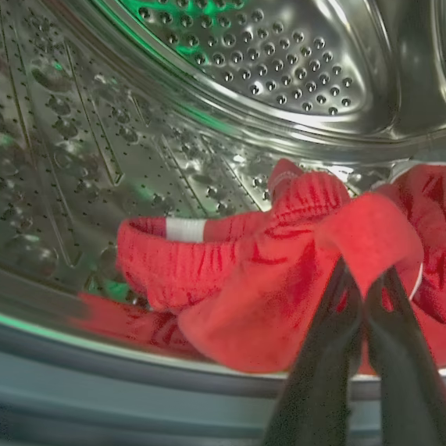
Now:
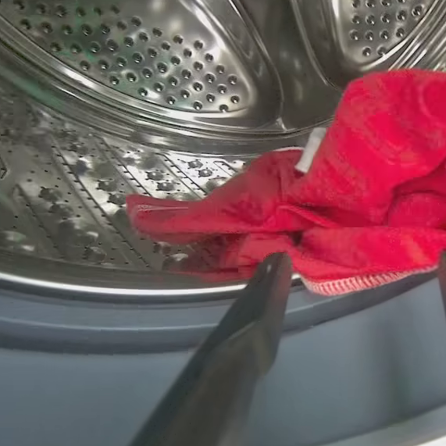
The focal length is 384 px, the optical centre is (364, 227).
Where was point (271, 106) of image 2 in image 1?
[384, 113]
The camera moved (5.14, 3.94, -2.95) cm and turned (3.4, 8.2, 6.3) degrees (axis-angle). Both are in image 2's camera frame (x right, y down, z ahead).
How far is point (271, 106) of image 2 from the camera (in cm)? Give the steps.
In image 1: (384, 113)
Lens distortion: small
With the camera's turn undone = (384, 113) rotated by (-3.4, -8.2, -6.3) degrees = (318, 138)
Shift in x = 318 - 271 = 47 px
Pixels from centre = 318 - 364 = -46 px
Depth = (focal length * move right - pixels from centre * move ahead) / shift = (384 * 5.14 - (-46) * (-2.95)) / 47 = (1973.76 - 135.7) / 47 = 1838.06 / 47 = 39.1 cm
